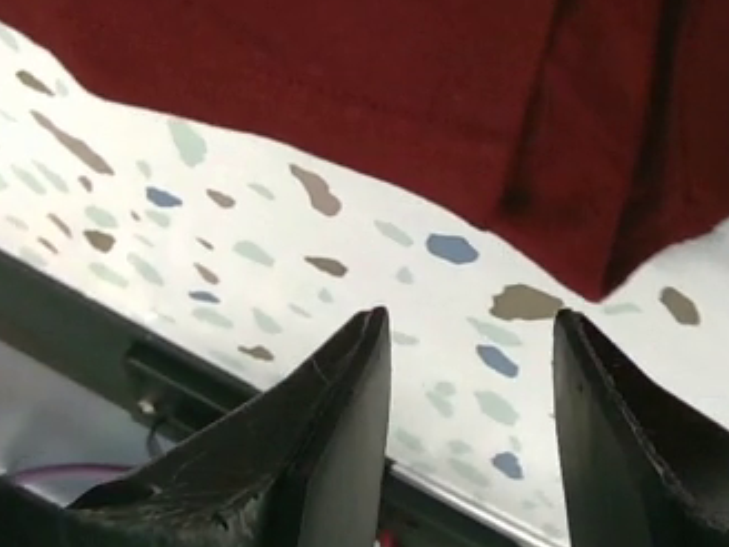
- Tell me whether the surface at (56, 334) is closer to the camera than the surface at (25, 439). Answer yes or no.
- yes
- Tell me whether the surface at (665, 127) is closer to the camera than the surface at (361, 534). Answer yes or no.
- no
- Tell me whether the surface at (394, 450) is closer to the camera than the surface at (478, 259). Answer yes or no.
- no
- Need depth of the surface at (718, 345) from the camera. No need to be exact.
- 8 inches or so.
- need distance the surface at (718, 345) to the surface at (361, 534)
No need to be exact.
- It comes to 5 inches.
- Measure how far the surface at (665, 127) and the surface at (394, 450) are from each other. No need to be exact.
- Somewhere around 10 inches.
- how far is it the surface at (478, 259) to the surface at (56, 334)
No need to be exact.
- Best guess: 12 inches.
